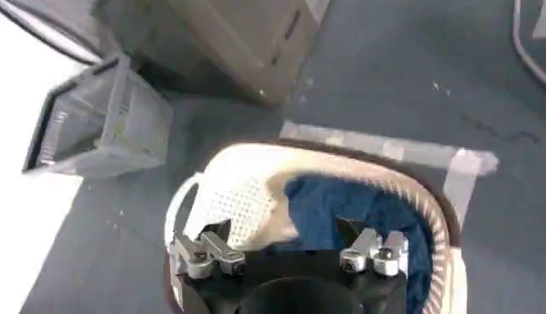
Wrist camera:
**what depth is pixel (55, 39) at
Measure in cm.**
In camera coordinates, pixel (55, 39) has a depth of 66.8 centimeters.

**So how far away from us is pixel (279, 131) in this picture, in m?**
The distance from the camera to pixel (279, 131) is 0.698 meters.

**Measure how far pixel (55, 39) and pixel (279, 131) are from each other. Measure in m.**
The 3D distance between pixel (55, 39) and pixel (279, 131) comes to 0.580 meters.

